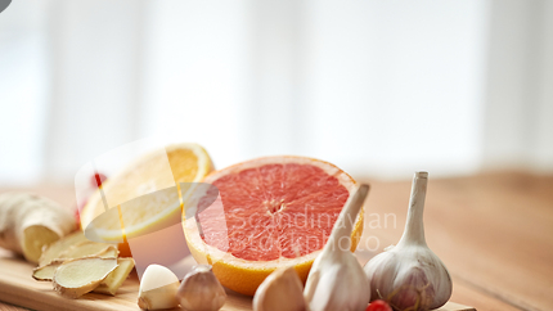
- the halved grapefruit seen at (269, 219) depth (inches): 20
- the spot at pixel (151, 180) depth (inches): 23
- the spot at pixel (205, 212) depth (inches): 21
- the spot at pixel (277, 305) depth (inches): 17
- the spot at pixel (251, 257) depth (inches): 20
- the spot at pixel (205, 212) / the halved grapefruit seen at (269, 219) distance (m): 0.04
